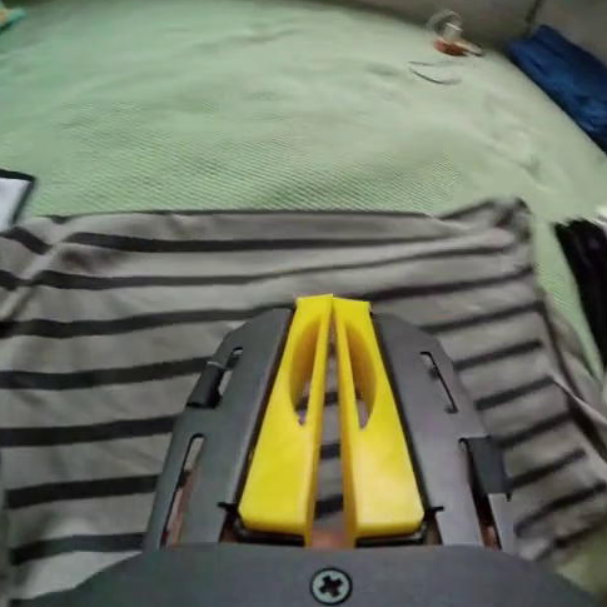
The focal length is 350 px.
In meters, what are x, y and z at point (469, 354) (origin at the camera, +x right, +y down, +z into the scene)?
(0.173, 0.053, 0.335)

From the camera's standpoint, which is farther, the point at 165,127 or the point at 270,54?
the point at 270,54

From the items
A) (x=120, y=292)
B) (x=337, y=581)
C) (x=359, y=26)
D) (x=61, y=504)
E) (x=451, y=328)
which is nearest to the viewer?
(x=337, y=581)

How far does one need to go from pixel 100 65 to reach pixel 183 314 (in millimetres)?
597

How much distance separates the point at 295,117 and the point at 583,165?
820mm

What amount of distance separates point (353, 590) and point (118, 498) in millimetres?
240

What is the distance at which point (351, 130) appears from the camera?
1.709 ft

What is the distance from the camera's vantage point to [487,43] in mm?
1290

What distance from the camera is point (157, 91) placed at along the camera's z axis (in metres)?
0.489

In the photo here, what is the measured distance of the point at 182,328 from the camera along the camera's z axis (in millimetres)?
286

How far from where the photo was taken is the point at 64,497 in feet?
0.659

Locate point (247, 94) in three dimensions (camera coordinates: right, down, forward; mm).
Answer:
(-100, -348, 529)

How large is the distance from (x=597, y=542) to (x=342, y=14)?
59.51 inches

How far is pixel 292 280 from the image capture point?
34.1 centimetres

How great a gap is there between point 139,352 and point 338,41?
94.2 centimetres

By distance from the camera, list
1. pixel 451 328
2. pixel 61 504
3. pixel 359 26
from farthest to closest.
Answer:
pixel 359 26 → pixel 451 328 → pixel 61 504

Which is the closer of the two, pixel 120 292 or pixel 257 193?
pixel 120 292

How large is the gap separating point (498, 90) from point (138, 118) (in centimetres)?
103.4

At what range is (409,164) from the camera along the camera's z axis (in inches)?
19.60

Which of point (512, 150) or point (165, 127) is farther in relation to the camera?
point (512, 150)

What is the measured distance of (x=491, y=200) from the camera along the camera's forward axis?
0.465 metres

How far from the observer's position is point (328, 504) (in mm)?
242

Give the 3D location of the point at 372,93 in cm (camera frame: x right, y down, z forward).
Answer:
(13.1, -43.0, 63.6)
